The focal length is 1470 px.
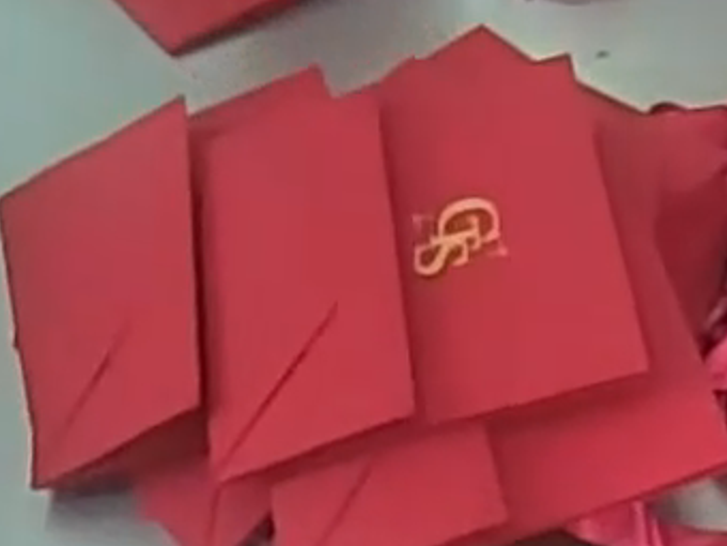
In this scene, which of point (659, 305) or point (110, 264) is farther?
point (110, 264)

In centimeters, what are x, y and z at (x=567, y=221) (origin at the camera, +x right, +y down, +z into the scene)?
(6.7, -1.7, 48.0)

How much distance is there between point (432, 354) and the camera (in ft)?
1.514

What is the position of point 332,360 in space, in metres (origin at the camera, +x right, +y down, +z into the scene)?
(-0.010, 0.028, 0.470)

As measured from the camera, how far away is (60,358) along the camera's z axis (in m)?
0.525

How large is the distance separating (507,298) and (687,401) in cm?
6.8

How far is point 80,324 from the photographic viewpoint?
20.78 inches

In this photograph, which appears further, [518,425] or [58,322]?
[58,322]

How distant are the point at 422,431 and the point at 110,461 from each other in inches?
4.30

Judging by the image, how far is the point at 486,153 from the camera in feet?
1.651

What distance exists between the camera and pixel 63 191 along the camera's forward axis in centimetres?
58.0

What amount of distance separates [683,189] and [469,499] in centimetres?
15.6

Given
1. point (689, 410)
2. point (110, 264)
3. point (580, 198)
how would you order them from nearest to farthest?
1. point (689, 410)
2. point (580, 198)
3. point (110, 264)

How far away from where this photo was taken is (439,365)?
459 millimetres

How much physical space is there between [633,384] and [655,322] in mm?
22

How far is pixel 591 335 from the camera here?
450 mm

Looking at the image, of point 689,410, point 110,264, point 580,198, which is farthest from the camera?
point 110,264

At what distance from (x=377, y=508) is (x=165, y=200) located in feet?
0.500

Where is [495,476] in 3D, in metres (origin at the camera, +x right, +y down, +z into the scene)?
(0.040, 0.061, 0.440)

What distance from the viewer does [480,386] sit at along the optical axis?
45.2cm

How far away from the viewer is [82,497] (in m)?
0.509

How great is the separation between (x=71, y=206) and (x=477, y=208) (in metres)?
0.168
